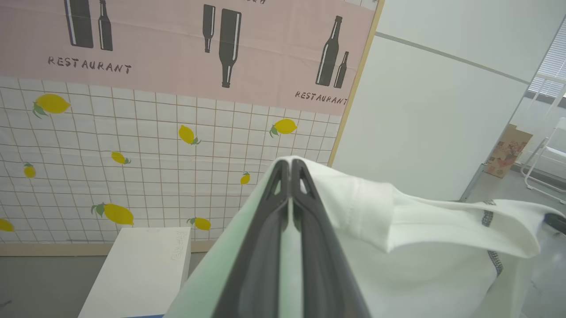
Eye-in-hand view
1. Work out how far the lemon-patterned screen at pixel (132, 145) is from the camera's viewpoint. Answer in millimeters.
579
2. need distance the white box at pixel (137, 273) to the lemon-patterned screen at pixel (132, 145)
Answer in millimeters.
350
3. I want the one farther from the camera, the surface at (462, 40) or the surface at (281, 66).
surface at (462, 40)
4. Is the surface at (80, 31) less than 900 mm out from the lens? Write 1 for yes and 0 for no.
1
